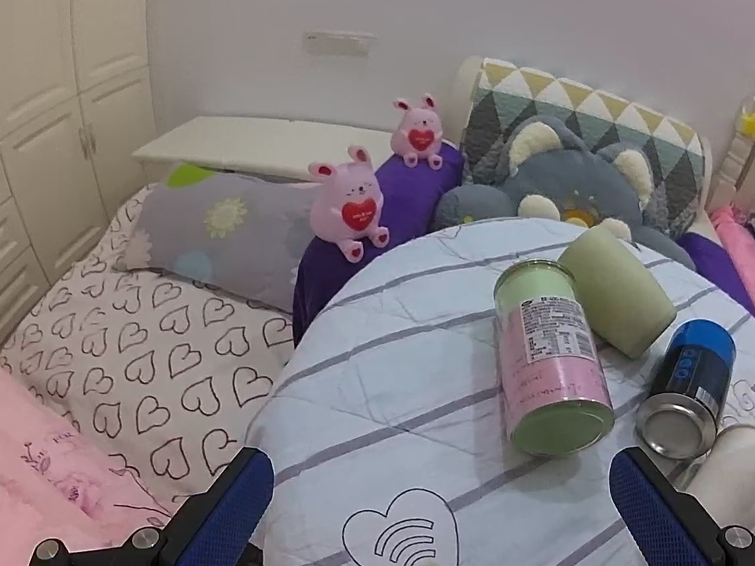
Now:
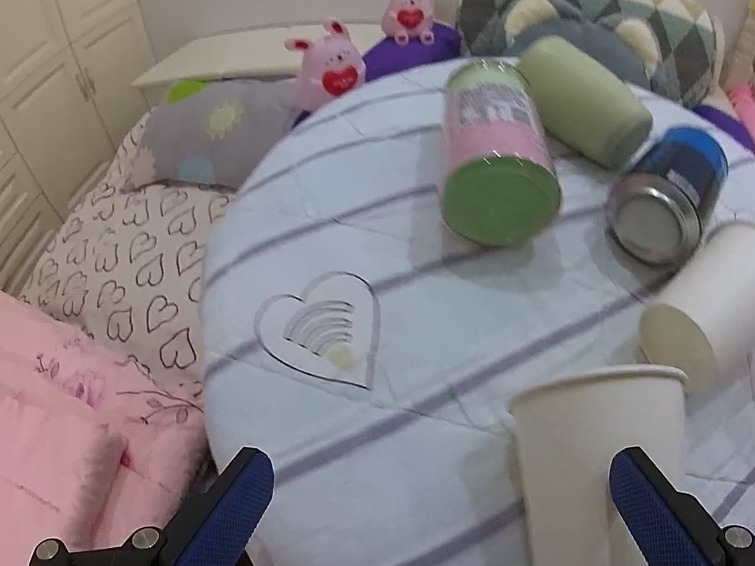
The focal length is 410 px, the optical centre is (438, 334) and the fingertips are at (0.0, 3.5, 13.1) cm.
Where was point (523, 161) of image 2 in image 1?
[591, 403]
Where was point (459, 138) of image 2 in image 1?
[529, 364]
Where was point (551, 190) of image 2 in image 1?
[607, 421]
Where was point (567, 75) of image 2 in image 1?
[607, 272]
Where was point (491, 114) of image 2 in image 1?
[561, 345]
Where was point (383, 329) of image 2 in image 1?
[462, 545]
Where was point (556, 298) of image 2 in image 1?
[599, 505]
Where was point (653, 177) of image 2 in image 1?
[682, 396]
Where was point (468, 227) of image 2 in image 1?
[530, 447]
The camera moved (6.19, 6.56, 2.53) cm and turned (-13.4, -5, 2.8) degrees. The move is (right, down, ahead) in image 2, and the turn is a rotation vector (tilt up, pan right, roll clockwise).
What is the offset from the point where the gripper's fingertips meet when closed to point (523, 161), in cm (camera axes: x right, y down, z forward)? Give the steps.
Same point in image 1: (591, 403)
Lens distortion: too large to triangulate
Estimated depth ≈ 17.6 cm
Right of the camera ≈ 4.0 cm
Down from the camera ≈ -8.0 cm
Offset = (right, down, depth) − fingertips = (4.0, -8.0, 17.6) − (0.0, 3.5, 13.1) = (4.0, -11.5, 4.5) cm
Between the fingers? no
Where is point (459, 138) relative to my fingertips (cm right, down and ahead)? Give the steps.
Same point in image 1: (529, 364)
Lens distortion: too large to triangulate
Estimated depth ≈ 19.4 cm
Right of the camera ≈ 1.1 cm
Down from the camera ≈ -10.1 cm
Offset = (right, down, depth) − fingertips = (1.1, -10.1, 19.4) − (0.0, 3.5, 13.1) = (1.1, -13.6, 6.3) cm
Between the fingers? no
